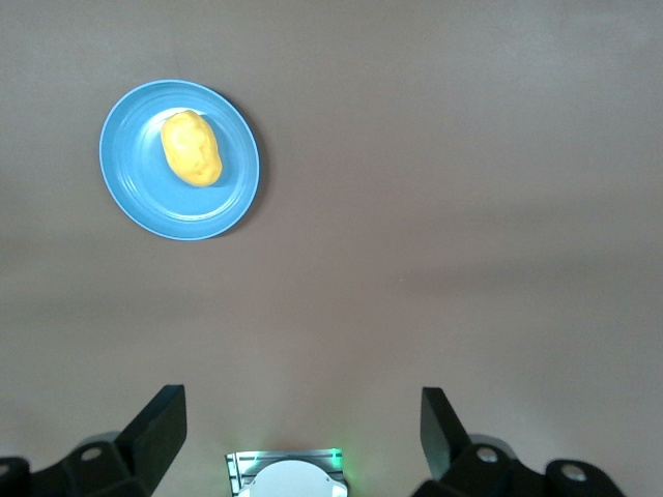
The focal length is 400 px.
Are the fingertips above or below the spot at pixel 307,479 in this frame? above
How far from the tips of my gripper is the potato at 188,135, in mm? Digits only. 393
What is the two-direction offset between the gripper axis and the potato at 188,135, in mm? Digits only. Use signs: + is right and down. [-157, -158]
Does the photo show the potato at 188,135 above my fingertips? yes
